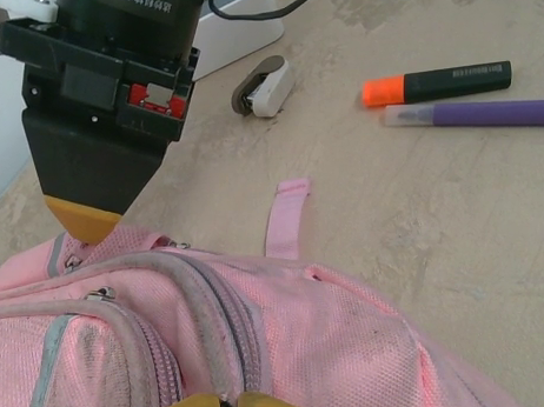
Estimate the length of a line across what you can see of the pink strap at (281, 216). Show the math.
True size ≈ 2.4 cm
Opposite edges: (271, 215), (301, 220)
Apparent size = √((301 - 271)² + (220 - 215)²) = 30 px
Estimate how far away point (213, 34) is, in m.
0.497
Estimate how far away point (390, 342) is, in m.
0.123
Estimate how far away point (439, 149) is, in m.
0.326
